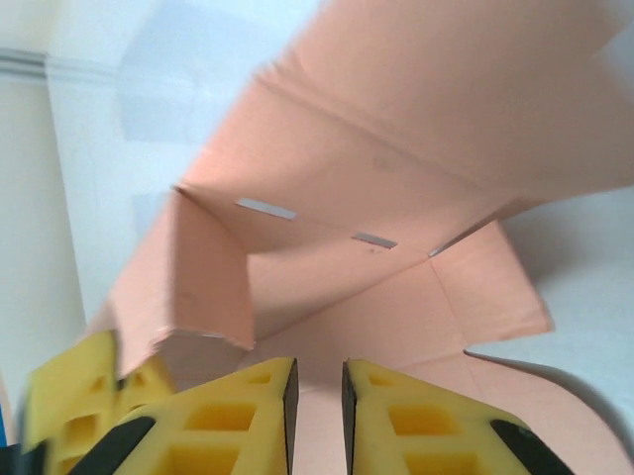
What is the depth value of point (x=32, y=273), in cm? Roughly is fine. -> From the lens, point (x=32, y=273) is about 66 cm away.
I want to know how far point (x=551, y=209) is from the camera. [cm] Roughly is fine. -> The depth of point (x=551, y=209) is 12 cm.
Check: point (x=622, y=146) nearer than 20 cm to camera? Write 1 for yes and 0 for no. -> 1
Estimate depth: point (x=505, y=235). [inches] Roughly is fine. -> Relative to the camera, point (x=505, y=235) sits at a depth of 5 in.
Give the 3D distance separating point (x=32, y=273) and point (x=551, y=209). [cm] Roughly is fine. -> Between point (x=32, y=273) and point (x=551, y=209), the distance is 77 cm.
